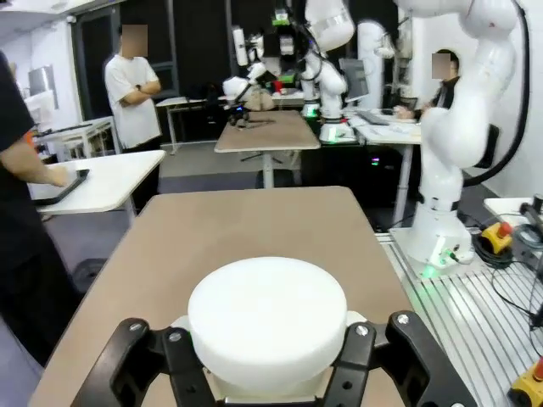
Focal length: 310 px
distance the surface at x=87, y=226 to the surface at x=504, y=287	3.0 m
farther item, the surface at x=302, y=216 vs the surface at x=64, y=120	The surface at x=64, y=120
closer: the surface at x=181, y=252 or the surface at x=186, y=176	The surface at x=181, y=252
